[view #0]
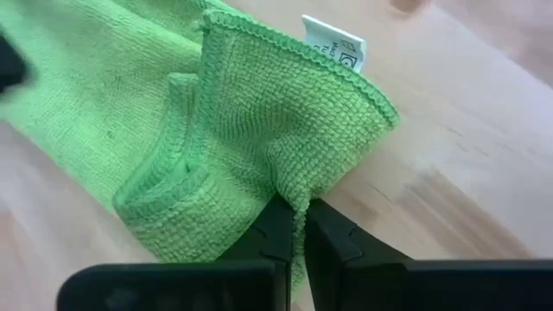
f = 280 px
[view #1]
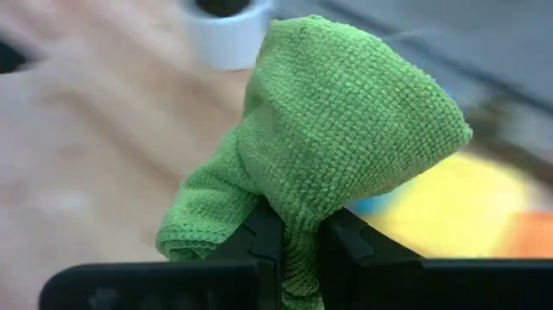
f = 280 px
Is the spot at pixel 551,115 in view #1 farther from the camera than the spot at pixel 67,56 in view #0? yep
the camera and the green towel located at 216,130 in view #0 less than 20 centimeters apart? yep
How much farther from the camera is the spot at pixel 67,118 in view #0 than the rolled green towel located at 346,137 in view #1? 6.4 centimeters
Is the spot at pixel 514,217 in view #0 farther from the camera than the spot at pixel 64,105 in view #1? nope
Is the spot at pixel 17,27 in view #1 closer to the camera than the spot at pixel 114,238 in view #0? nope
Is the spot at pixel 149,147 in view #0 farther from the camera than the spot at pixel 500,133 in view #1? nope
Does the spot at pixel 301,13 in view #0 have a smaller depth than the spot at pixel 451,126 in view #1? nope
